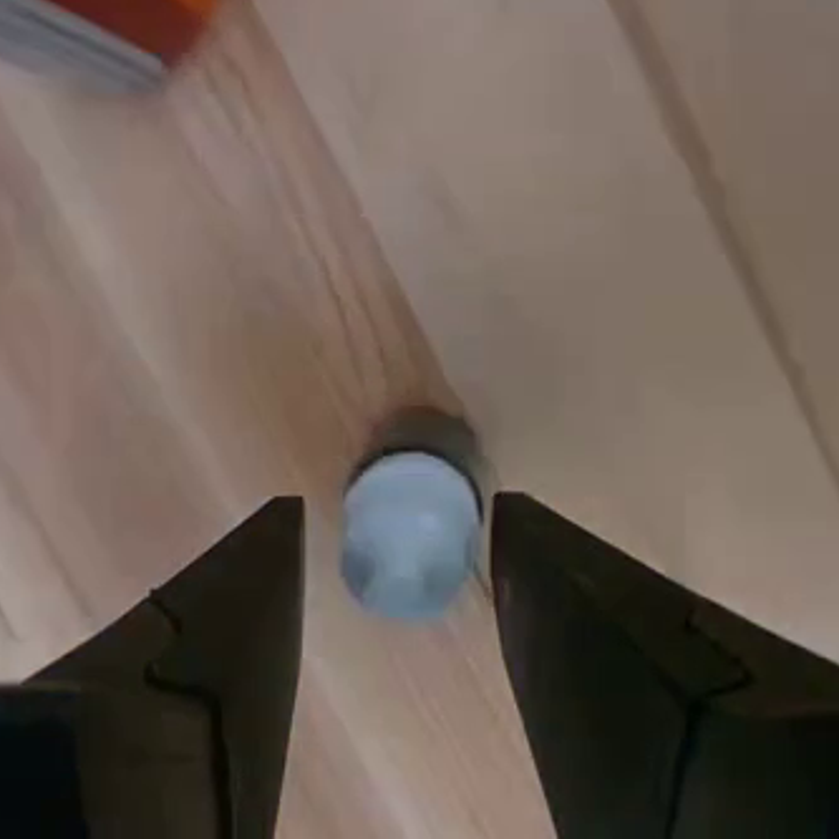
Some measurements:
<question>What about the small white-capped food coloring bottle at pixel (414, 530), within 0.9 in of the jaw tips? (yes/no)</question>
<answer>yes</answer>
